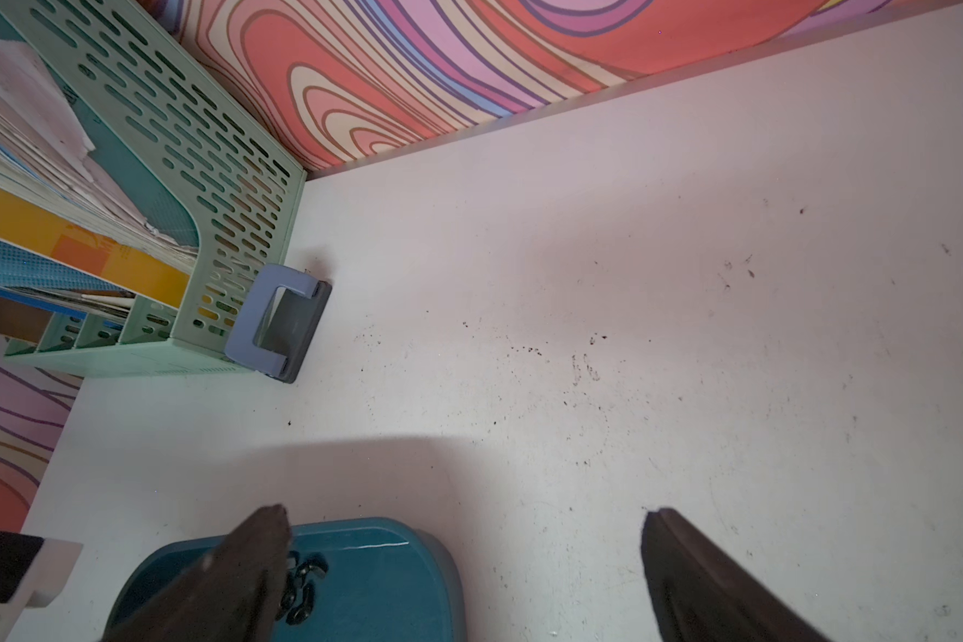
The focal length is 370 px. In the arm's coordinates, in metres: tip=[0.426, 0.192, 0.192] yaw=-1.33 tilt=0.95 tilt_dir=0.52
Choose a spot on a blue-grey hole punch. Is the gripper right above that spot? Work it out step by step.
Blue-grey hole punch: at (284, 323)
Where the gripper would land: (567, 515)
Offset right in the picture ≈ -0.283 m
Offset up in the picture ≈ 0.168 m
Picture right, in the arm's axes = (cos(yaw), sin(yaw)) = (cos(-1.33), sin(-1.33)) = (0.238, -0.971)
Picture up, in the arm's axes = (-sin(yaw), cos(yaw)) = (0.971, 0.238)
Move = offset right × picture right + offset up × picture up = -0.283 × (0.238, -0.971) + 0.168 × (0.971, 0.238) = (0.096, 0.315) m
New position = tip + move = (0.426, 0.192) + (0.096, 0.315) = (0.522, 0.507) m
Distance to move = √(0.096² + 0.315²) = 0.329 m
Lined up (within 0.02 m)? 0.329 ≥ 0.02, so no
